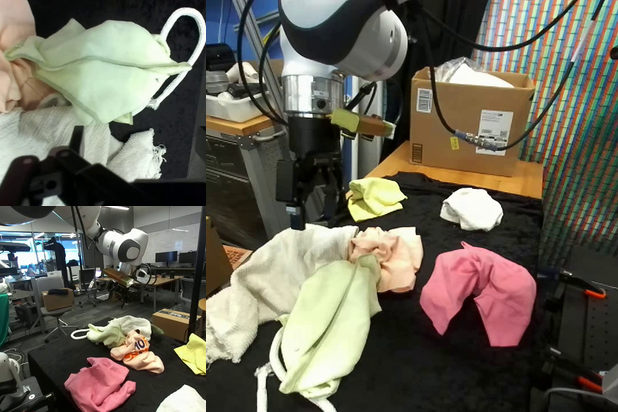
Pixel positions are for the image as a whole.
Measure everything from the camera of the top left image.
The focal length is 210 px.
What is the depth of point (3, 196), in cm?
8.3
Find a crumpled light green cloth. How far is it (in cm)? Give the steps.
Position in the image: (100, 77)
Edge pixels: (65, 97), (131, 22)
Apparent size = sqrt((131 - 65)^2 + (97 - 22)^2) = 100 px
Actual size: about 12.6 cm
Distance = focal length * actual size / apparent size = 210 * 12.6 / 100 = 26.5 cm
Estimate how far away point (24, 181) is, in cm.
9.1
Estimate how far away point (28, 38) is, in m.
0.25
